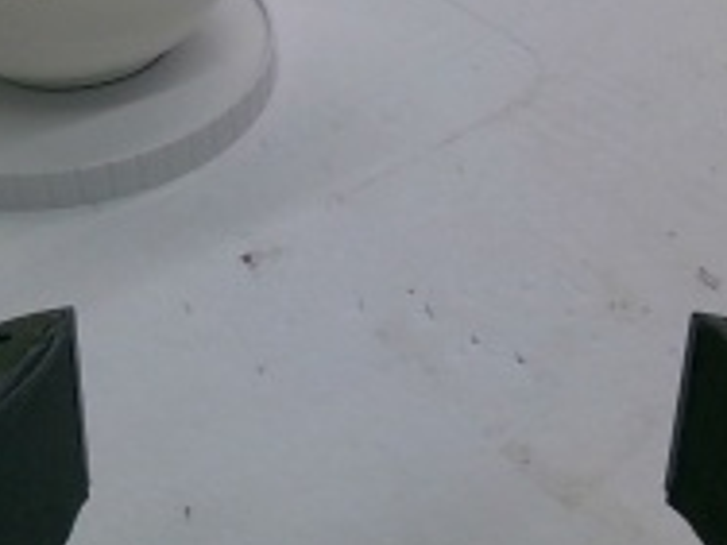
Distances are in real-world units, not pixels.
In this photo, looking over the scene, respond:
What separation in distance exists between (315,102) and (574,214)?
0.348 feet

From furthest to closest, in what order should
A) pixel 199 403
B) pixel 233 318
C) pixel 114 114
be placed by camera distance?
1. pixel 114 114
2. pixel 233 318
3. pixel 199 403

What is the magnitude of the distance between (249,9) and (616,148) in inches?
6.07

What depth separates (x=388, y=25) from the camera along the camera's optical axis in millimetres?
367

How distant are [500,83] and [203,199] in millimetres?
134

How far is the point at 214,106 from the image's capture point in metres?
0.298

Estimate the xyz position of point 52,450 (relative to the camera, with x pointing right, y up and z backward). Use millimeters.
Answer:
(-34, -20, -89)

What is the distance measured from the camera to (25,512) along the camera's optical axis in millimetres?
81

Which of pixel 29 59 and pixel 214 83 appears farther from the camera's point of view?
pixel 214 83

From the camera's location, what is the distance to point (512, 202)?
0.294 metres

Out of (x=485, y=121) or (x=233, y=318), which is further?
(x=485, y=121)

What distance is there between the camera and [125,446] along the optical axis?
21.4cm

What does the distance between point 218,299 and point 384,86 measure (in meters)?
0.127

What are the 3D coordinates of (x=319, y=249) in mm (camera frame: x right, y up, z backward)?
(-15, 7, -271)

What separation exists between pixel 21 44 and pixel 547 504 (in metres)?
0.205

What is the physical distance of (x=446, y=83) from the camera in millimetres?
341

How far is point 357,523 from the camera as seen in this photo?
206mm

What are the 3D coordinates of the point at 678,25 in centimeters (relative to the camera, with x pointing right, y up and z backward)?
(13.7, 10.8, -38.4)

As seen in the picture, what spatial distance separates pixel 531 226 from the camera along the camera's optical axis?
28.6cm

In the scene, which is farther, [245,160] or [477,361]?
[245,160]

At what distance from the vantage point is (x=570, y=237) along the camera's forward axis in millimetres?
284

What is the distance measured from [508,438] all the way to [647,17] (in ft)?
0.784

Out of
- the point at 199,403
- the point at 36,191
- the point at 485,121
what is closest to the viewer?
the point at 199,403
